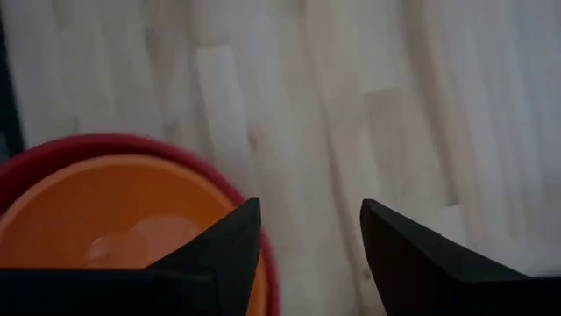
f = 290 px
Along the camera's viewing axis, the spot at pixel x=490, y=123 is 14 inches out.
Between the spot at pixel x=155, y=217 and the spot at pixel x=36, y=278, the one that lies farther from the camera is the spot at pixel x=155, y=217.
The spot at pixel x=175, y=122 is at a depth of 13 inches.
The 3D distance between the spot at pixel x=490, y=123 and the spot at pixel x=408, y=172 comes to 5 inches.
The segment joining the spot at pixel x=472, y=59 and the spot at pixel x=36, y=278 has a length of 17 inches.
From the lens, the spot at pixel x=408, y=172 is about 13 inches away.
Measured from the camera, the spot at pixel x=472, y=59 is 14 inches away.
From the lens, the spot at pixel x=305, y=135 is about 13 inches away.
